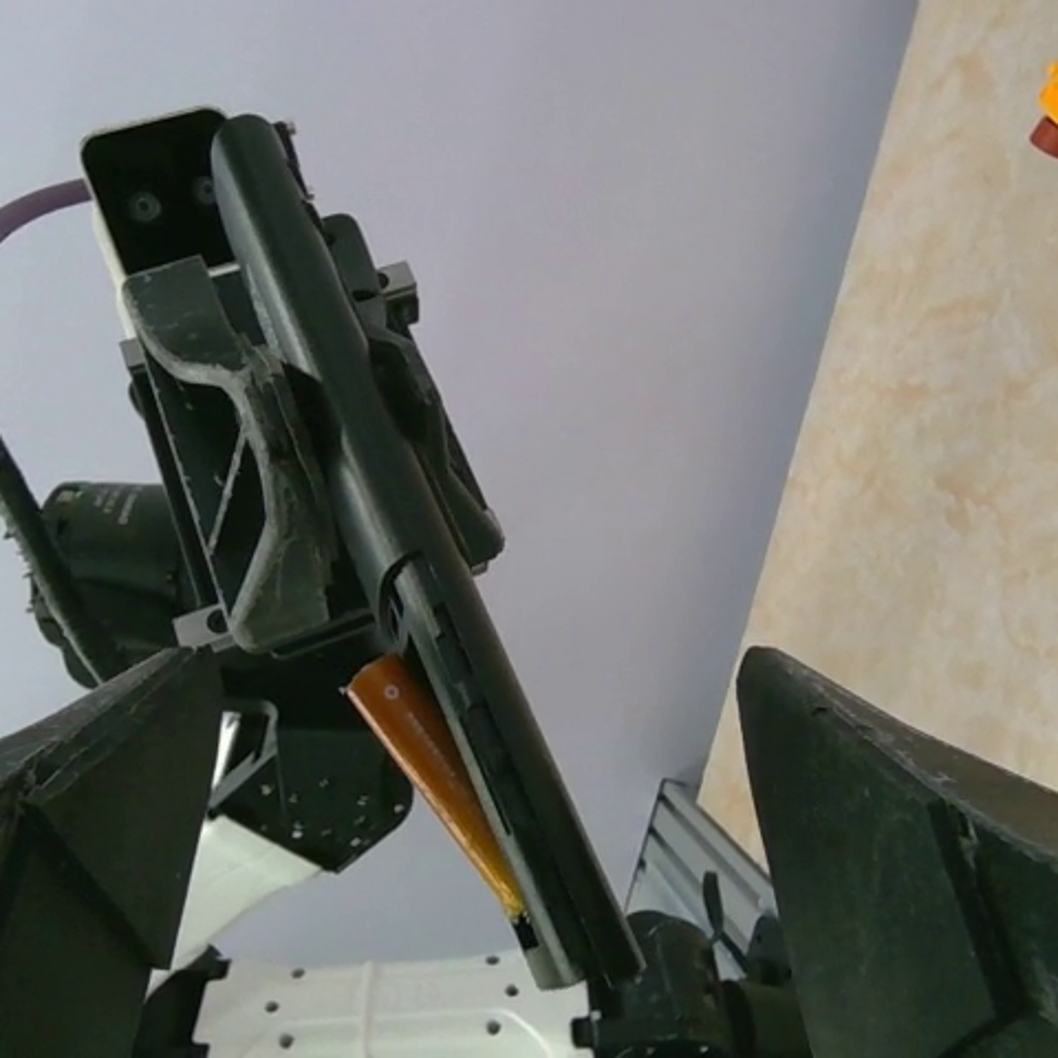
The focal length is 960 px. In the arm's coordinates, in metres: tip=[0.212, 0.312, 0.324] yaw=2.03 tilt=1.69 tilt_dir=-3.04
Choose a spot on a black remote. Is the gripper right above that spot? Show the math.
Black remote: pixel (369, 472)
Going straight down, the gripper lands at: (473, 666)
Offset right in the image ≈ 0.024 m (as if seen from straight overhead; perspective puts the point's pixel left of the landing spot)
Offset up in the image ≈ 0.006 m
Image right, in the arm's axes = (cos(yaw), sin(yaw)) = (cos(2.03), sin(2.03)) = (-0.443, 0.896)
Image up, in the arm's axes = (-sin(yaw), cos(yaw)) = (-0.896, -0.443)
Move = offset right × image right + offset up × image up = 0.024 × (-0.443, 0.896) + 0.006 × (-0.896, -0.443) = (-0.016, 0.019) m
Target = tip + move = (0.212, 0.312) + (-0.016, 0.019) = (0.196, 0.331) m
Distance to move = √((-0.016)² + 0.019²) = 0.025 m
Lined up (within 0.02 m)? 0.025 ≥ 0.02, so no
